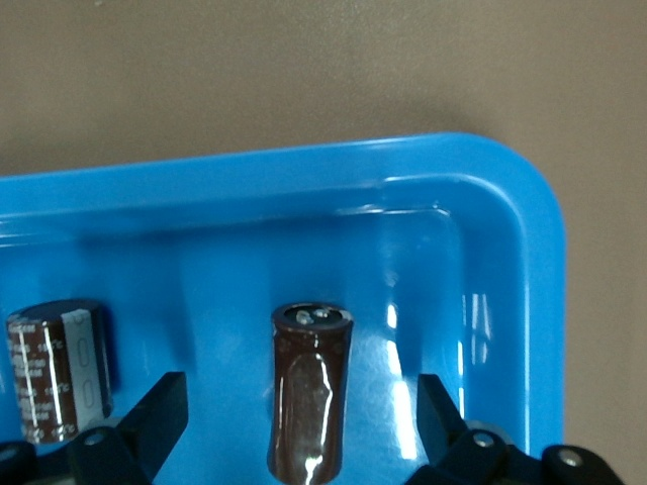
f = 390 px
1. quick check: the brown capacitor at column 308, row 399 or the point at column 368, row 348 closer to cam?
The brown capacitor at column 308, row 399
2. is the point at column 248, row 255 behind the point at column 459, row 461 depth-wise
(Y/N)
Y
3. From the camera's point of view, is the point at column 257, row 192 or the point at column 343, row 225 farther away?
The point at column 343, row 225
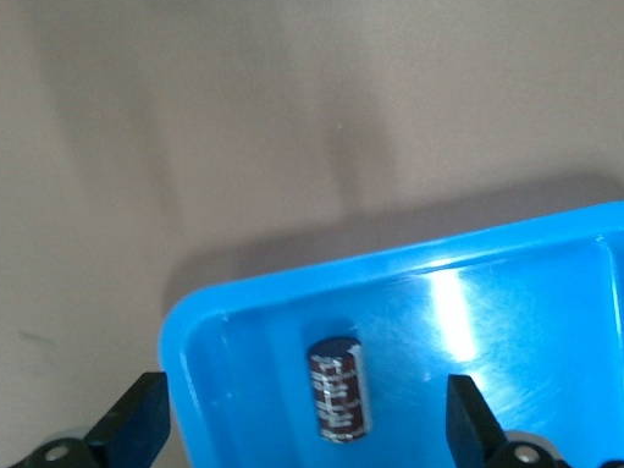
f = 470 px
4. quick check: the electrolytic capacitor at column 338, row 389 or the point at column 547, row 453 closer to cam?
The point at column 547, row 453
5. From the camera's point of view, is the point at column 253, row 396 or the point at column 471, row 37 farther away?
The point at column 253, row 396
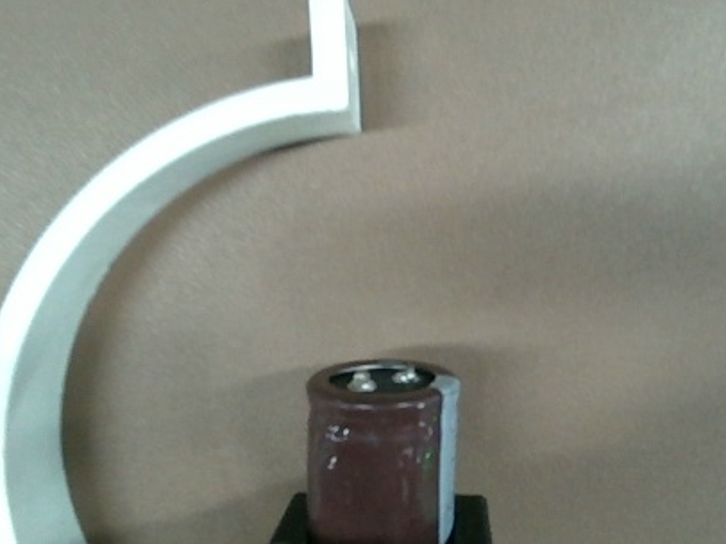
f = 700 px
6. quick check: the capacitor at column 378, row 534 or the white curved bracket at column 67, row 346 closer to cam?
The capacitor
